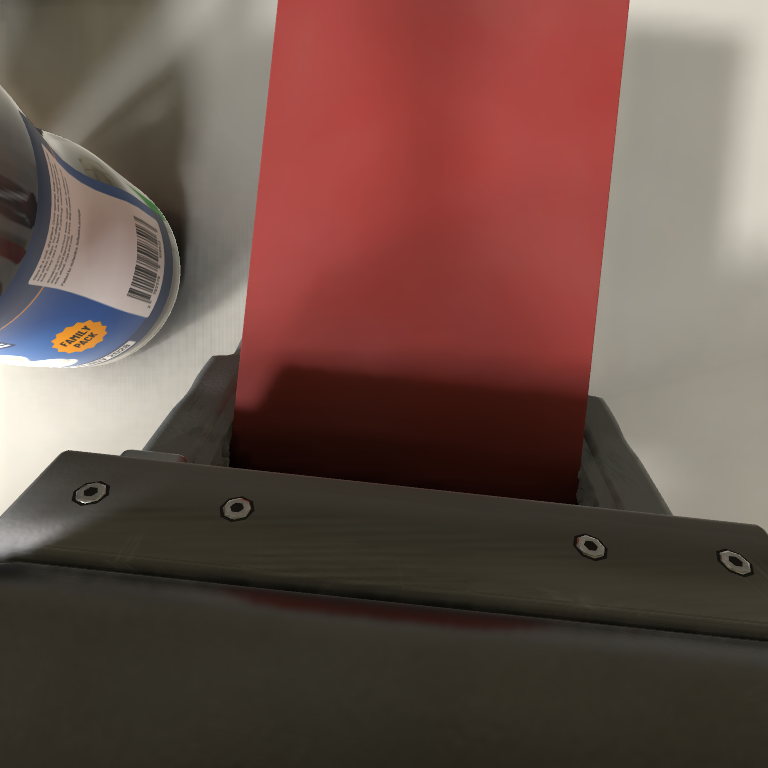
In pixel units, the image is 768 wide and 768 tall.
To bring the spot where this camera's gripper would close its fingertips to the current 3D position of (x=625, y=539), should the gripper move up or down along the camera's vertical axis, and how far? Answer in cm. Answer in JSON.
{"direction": "down", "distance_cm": 3.1}

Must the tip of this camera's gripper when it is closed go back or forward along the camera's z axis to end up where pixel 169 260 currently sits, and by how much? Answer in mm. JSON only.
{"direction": "forward", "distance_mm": 29}

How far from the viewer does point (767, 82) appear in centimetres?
21.0

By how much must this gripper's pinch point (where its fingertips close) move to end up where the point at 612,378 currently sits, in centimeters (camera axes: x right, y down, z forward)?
(8.9, 0.6, 4.7)

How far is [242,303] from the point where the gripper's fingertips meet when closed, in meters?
0.084

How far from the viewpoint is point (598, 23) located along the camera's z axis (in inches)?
4.26

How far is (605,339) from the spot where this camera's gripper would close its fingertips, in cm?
9.9

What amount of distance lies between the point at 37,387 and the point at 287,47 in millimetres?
177

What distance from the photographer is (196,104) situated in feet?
0.685

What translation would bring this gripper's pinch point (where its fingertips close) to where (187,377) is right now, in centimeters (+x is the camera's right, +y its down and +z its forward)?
(-9.0, 0.6, 4.6)

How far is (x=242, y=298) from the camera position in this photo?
20.9 cm

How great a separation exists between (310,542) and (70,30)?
25.2 centimetres

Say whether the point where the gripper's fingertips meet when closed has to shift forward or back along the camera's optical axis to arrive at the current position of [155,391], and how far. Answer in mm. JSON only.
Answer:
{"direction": "forward", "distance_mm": 46}

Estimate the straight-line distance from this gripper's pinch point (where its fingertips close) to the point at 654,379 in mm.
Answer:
117

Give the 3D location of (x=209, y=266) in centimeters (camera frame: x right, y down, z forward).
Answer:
(-7.3, -4.9, 20.9)

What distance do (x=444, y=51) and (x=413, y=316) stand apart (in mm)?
58

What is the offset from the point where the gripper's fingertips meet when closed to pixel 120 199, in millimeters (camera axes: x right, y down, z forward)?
(-94, -52, 1)

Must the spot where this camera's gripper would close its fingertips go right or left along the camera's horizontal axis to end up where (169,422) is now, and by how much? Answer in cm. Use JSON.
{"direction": "left", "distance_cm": 5.3}

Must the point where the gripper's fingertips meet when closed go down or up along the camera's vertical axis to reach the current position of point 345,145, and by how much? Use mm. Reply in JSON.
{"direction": "up", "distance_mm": 43}

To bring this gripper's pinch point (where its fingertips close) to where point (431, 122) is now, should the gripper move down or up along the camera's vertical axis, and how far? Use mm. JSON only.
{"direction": "up", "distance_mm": 48}
